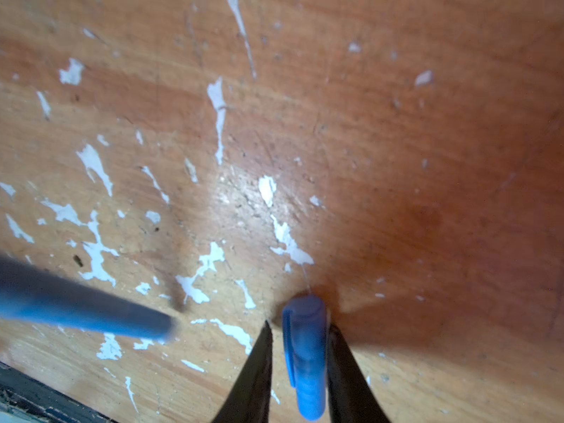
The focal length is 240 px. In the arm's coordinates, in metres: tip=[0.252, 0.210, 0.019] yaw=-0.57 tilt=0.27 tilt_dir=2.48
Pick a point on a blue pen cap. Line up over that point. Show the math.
Blue pen cap: at (304, 313)
Going straight down, the gripper lands at: (297, 339)
Error right in the picture ≈ 0.003 m
Error up in the picture ≈ 0.017 m
Picture right, in the arm's axes = (cos(yaw), sin(yaw)) = (cos(-0.57), sin(-0.57)) = (0.842, -0.540)
Picture up, in the arm's axes = (-sin(yaw), cos(yaw)) = (0.540, 0.842)
Move = error right · picture right + error up · picture up = 0.003 · (0.842, -0.540) + 0.017 · (0.540, 0.842) = (0.012, 0.013) m
New position = tip + move = (0.252, 0.210) + (0.012, 0.013) = (0.264, 0.223) m
Distance to move = √(0.012² + 0.013²) = 0.018 m
Already lined up (within 0.02 m)? 0.018 < 0.02, so yes
